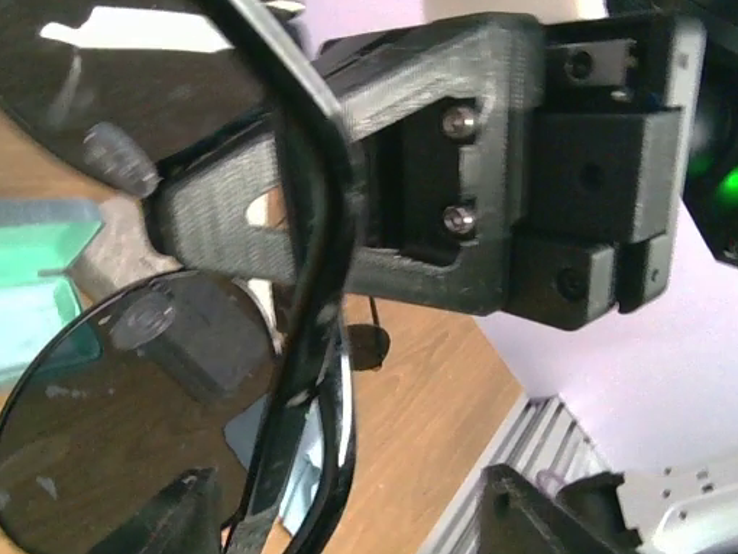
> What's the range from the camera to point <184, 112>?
98 mm
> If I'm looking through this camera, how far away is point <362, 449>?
498 mm
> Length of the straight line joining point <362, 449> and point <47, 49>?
457 mm
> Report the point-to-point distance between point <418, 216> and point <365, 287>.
25 mm
